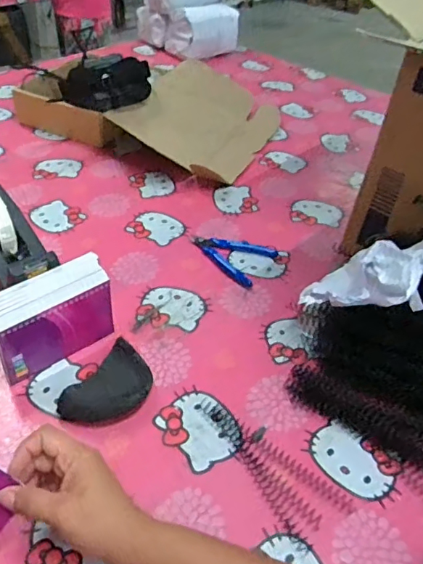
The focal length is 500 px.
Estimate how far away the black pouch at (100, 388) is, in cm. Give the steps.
Opposite edges: (61, 420), (135, 349)
Actual span across the view ~ 10.7 cm
Apparent span = sqrt((135 - 61)**2 + (420 - 349)**2) = 103 px
Depth = focal length * actual span / apparent span = 500 * 10.7 / 103 = 51.9 cm
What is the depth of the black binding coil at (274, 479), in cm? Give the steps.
Opposite edges: (223, 405), (312, 530)
Actual span across the view ~ 14.6 cm
Apparent span = sqrt((312 - 223)**2 + (530 - 405)**2) = 153 px
Depth = focal length * actual span / apparent span = 500 * 14.6 / 153 = 47.7 cm
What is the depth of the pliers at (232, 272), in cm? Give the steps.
Opposite edges: (192, 240), (252, 285)
Actual span across the view ~ 10.7 cm
Apparent span = sqrt((252 - 192)**2 + (285 - 240)**2) = 75 px
Depth = focal length * actual span / apparent span = 500 * 10.7 / 75 = 71.3 cm
